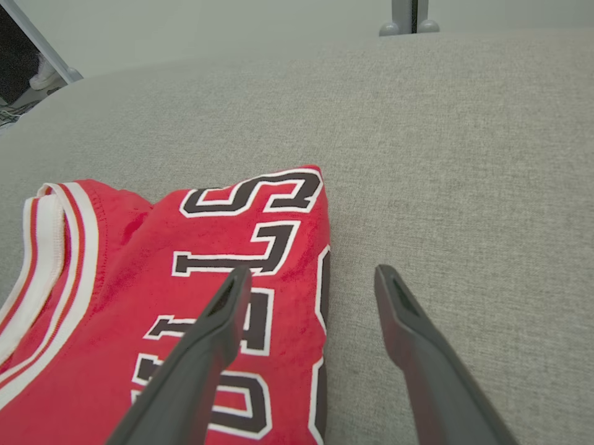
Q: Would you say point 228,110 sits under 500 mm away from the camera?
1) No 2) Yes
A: 2)
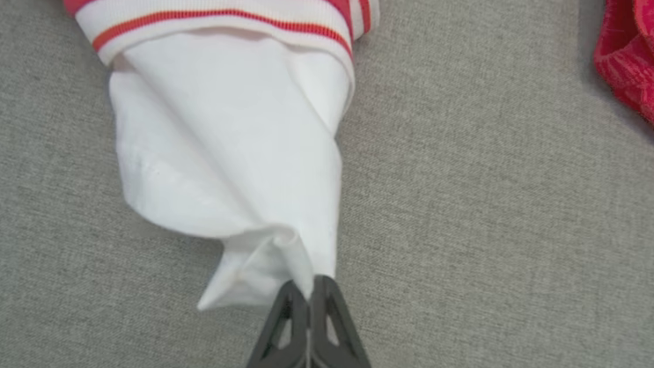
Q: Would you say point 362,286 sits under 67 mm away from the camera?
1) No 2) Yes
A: 1)
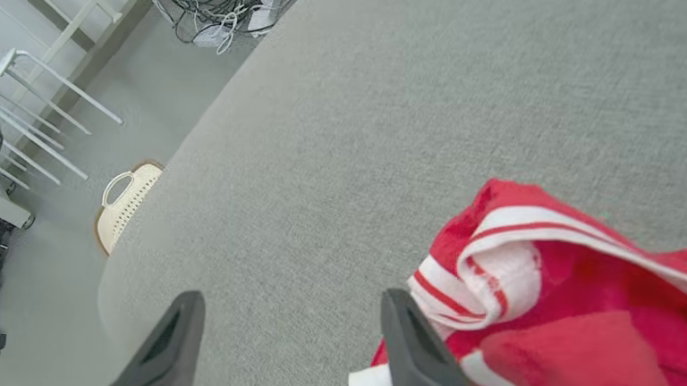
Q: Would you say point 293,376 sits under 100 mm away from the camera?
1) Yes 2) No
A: 2)
